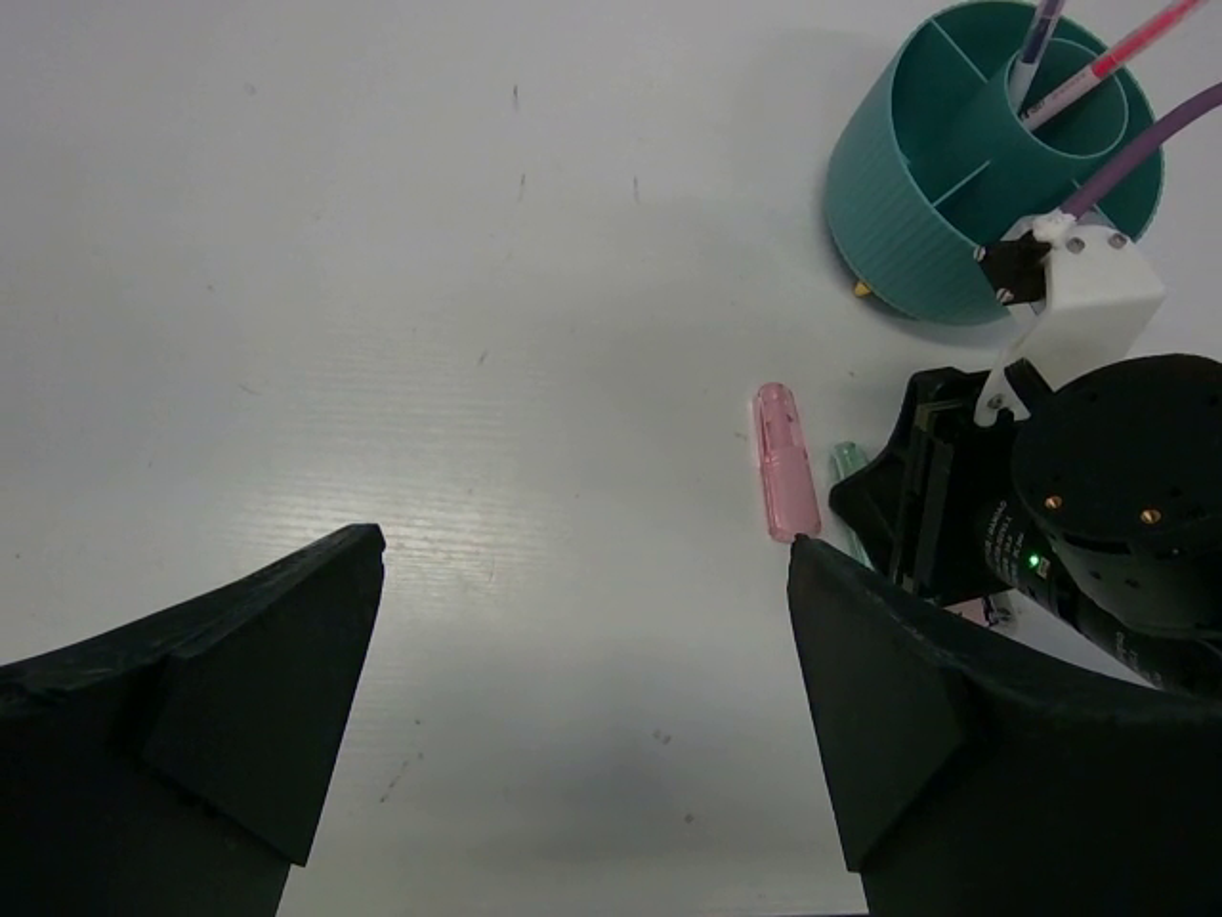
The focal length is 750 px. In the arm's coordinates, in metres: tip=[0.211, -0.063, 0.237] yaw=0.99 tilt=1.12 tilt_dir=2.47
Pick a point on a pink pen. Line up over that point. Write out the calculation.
Pink pen: at (1125, 56)
Spot straight below the gripper: (518, 601)
Error right in the image: about 0.245 m
Error up in the image: about 0.229 m
Image right, in the arm's axes = (cos(yaw), sin(yaw)) = (cos(0.99), sin(0.99)) = (0.549, 0.836)
Image up, in the arm's axes = (-sin(yaw), cos(yaw)) = (-0.836, 0.549)
Move = error right * image right + error up * image up = 0.245 * (0.549, 0.836) + 0.229 * (-0.836, 0.549) = (-0.057, 0.331) m
New position = tip + move = (0.211, -0.063) + (-0.057, 0.331) = (0.154, 0.268) m
Distance to move = sqrt((-0.057)^2 + 0.331^2) = 0.336 m
Lined up before moving (within 0.02 m)? 0.336 >= 0.02, so no
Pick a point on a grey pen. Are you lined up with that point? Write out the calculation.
Grey pen: at (1039, 31)
Spot straight below the gripper: (518, 601)
Error right in the image: about 0.207 m
Error up in the image: about 0.239 m
Image right, in the arm's axes = (cos(yaw), sin(yaw)) = (cos(0.99), sin(0.99)) = (0.549, 0.836)
Image up, in the arm's axes = (-sin(yaw), cos(yaw)) = (-0.836, 0.549)
Move = error right * image right + error up * image up = 0.207 * (0.549, 0.836) + 0.239 * (-0.836, 0.549) = (-0.086, 0.304) m
New position = tip + move = (0.211, -0.063) + (-0.086, 0.304) = (0.125, 0.241) m
Distance to move = sqrt((-0.086)^2 + 0.304^2) = 0.316 m
Lined up (within 0.02 m)? 0.316 >= 0.02, so no
